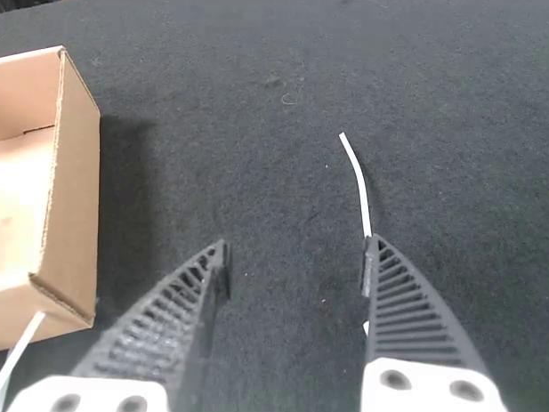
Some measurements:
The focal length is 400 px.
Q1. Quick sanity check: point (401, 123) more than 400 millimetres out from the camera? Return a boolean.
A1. false

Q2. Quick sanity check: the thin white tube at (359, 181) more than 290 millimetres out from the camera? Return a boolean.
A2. false

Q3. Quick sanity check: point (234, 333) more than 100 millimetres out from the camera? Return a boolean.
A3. true

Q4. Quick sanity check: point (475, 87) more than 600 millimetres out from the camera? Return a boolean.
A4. false

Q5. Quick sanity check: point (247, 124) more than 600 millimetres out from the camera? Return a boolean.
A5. false

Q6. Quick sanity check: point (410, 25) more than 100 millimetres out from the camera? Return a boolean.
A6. true

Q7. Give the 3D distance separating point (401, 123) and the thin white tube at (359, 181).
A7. 52 millimetres

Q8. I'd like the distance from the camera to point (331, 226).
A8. 212 millimetres

